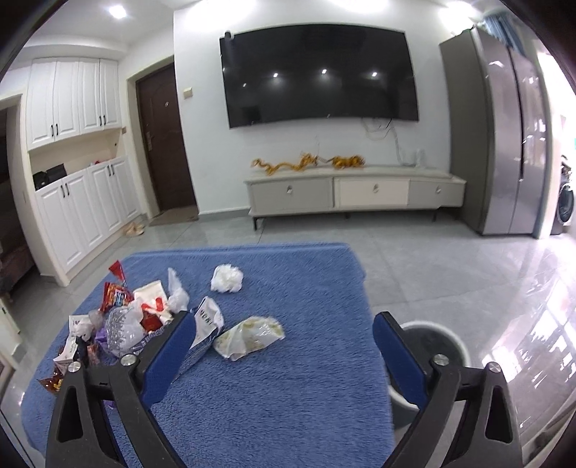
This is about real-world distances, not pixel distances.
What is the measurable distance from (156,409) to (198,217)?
2213mm

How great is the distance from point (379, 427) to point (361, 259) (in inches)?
45.62

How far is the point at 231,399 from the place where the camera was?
198mm

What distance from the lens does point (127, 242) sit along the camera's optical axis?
6.333 feet

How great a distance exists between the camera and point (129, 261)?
1.614 feet

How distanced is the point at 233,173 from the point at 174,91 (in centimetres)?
149.7

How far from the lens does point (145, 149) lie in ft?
7.307

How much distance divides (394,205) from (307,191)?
691 mm

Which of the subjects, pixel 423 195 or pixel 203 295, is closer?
pixel 203 295

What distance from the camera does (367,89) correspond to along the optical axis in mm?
1289

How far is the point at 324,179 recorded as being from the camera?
149.2cm

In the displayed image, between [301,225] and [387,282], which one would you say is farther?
[301,225]

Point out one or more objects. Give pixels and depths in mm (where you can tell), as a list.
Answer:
- table (306, 288): 352 mm
- white tissue ball (226, 278): 355 mm
- clear yellowish bag (248, 337)
- grey trash bin (432, 338): 460 mm
- blue-white packet (207, 324): 266 mm

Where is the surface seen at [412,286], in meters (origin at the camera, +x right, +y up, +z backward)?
(0.651, -0.182, -0.980)

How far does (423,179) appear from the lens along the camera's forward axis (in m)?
1.399

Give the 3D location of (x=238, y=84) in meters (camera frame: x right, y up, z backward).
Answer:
(-0.356, 1.292, -1.336)

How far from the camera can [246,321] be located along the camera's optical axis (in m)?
0.262

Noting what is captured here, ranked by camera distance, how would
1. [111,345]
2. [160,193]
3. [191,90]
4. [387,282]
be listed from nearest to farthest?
[111,345]
[387,282]
[191,90]
[160,193]
